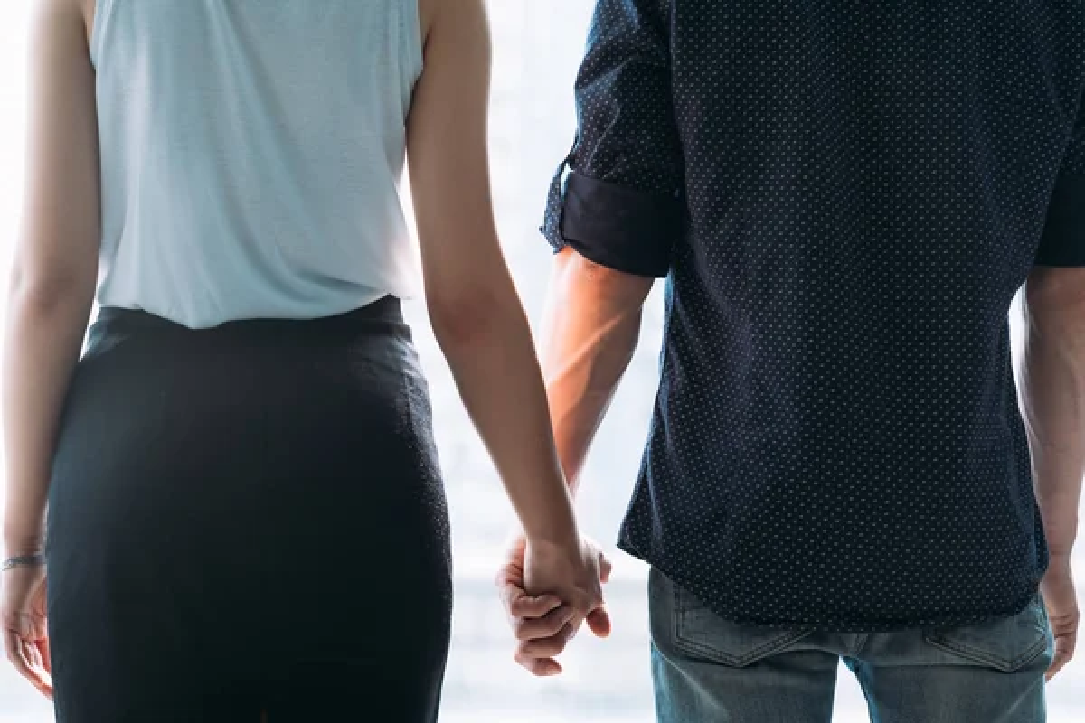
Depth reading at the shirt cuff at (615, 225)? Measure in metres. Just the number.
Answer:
2.10
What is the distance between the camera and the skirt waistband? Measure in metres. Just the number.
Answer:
1.93
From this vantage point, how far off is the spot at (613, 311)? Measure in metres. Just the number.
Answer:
2.15
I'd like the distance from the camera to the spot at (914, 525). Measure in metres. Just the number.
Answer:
2.04
